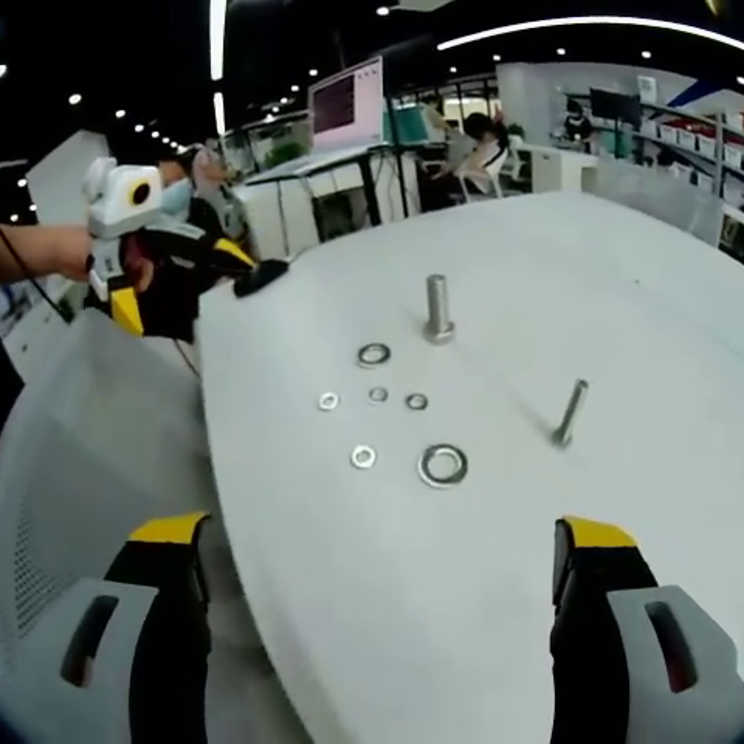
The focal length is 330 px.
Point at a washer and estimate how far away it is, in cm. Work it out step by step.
Pixel: (440, 450)
Edges: (419, 465), (467, 465)
Span in the image = 467 - 419 = 48 px
Actual span ~ 3.3 cm
Depth = focal length * actual span / span in the image = 330 * 3.3 / 48 = 22.7 cm
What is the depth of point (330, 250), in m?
0.570
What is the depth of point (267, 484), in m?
0.228
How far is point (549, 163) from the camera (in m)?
2.158
